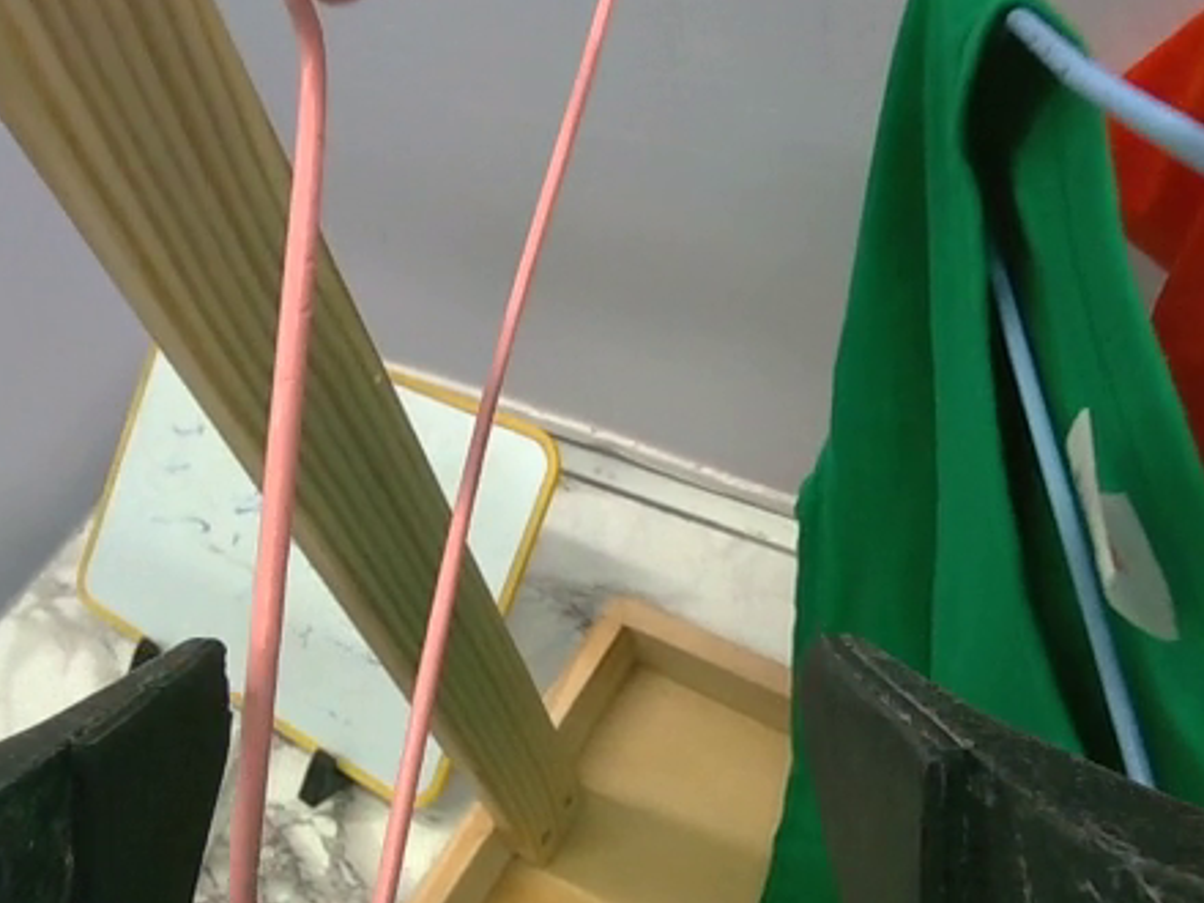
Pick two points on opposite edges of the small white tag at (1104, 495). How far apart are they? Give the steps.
Real size ~ 3.7 cm
Edges: (1078, 416), (1150, 634)
Size in pixels = sqrt((1150 - 1078)**2 + (634 - 416)**2) = 230 px
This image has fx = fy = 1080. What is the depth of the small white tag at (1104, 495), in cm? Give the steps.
Distance = focal length * real size / size in pixels = 1080 * 3.7 / 230 = 17.4 cm
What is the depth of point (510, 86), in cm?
52.6
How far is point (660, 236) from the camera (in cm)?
55.5
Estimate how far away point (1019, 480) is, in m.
0.233
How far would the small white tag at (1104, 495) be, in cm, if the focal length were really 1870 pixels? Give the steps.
Distance = focal length * real size / size in pixels = 1870 * 3.7 / 230 = 30.1 cm
